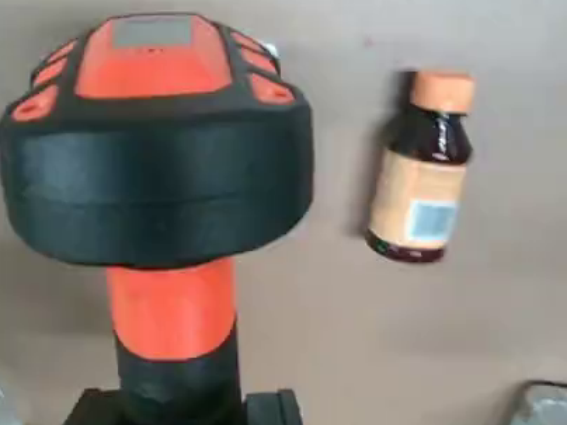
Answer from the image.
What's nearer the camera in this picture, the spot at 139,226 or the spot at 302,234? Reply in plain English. The spot at 139,226 is closest.
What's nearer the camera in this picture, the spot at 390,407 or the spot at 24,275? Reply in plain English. The spot at 24,275 is closest.
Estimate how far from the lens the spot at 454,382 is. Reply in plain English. It's 15.6 inches away.
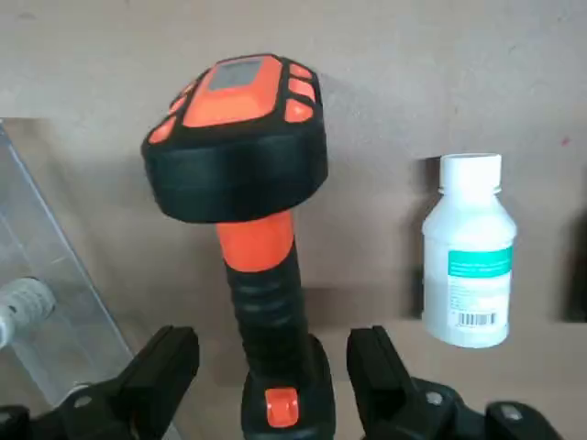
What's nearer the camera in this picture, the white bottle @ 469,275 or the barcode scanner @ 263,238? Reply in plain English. The barcode scanner is closest.
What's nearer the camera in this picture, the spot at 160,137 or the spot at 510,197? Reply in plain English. The spot at 160,137 is closest.
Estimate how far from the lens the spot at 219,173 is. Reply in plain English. It's 4.4 inches away.
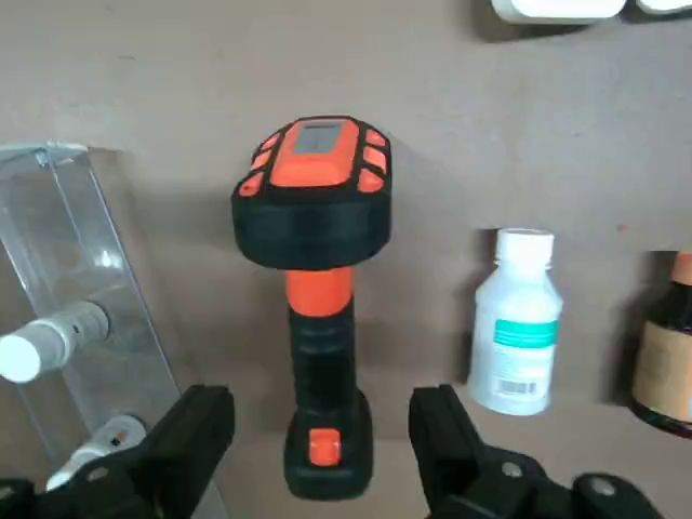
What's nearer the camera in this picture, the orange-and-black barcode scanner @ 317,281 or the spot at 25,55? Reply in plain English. The orange-and-black barcode scanner @ 317,281 is closest.
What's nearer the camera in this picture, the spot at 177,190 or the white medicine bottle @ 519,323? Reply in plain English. The white medicine bottle @ 519,323 is closest.
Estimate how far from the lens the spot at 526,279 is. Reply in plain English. It's 8.7 inches away.
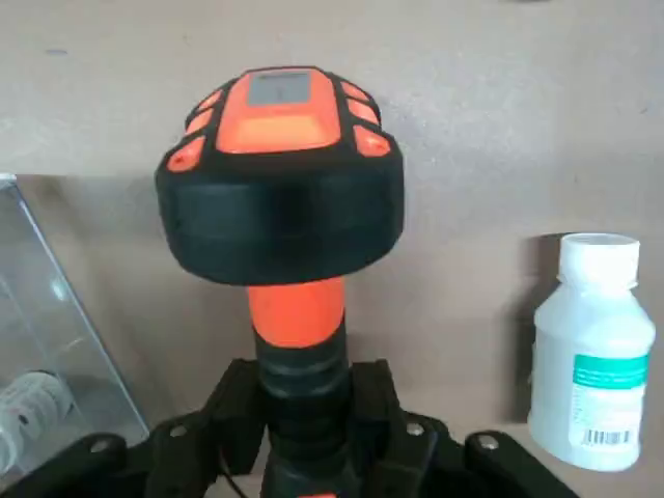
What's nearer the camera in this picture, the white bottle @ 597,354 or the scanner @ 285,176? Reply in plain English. The scanner is closest.
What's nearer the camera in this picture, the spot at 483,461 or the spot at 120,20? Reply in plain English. The spot at 483,461 is closest.
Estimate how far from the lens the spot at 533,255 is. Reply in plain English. It's 7.7 inches away.
